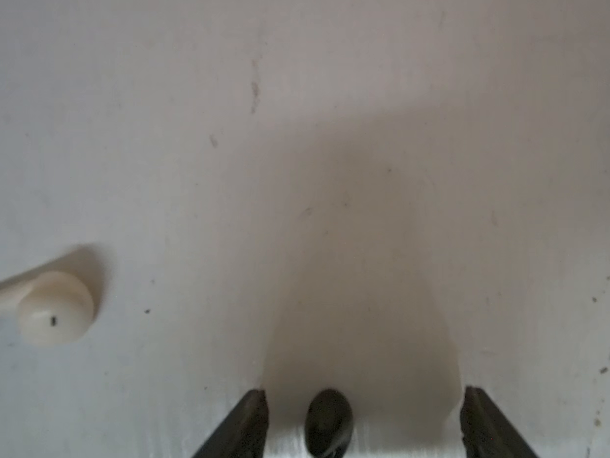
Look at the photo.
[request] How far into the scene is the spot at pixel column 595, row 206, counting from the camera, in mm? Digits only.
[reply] 87
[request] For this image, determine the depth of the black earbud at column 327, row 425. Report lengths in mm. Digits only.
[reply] 100
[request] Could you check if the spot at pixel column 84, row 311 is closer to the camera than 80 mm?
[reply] No.
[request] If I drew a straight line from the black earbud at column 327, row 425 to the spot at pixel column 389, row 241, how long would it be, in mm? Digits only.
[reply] 54
